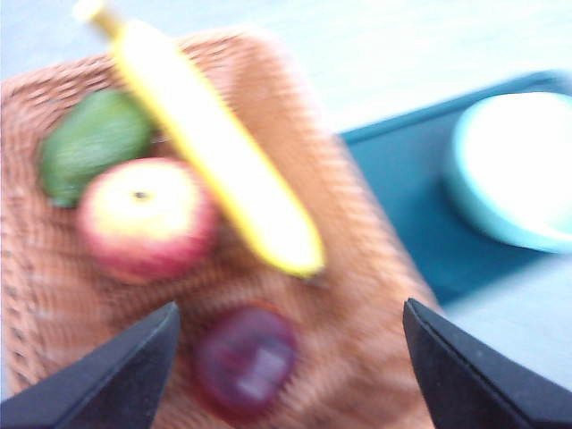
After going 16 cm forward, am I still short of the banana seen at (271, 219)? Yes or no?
no
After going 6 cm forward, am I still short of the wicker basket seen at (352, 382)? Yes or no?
yes
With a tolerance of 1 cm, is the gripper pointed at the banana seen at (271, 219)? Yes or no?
no
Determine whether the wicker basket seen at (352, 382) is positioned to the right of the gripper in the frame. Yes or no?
yes
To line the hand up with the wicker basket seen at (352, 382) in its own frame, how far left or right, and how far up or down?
3.5 cm to the right, 11.0 cm down
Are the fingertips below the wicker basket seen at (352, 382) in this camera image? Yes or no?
no
